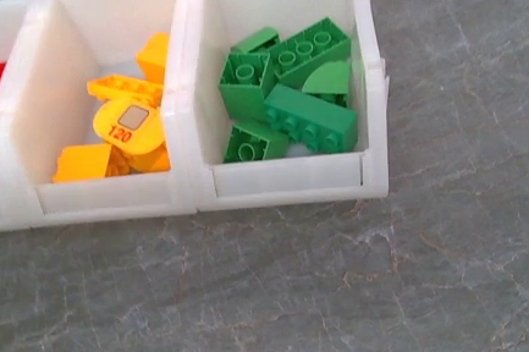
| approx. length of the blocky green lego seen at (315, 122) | 6.6 centimeters |
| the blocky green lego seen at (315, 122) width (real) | 3.1 centimeters |
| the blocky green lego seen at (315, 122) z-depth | 31.6 centimeters |
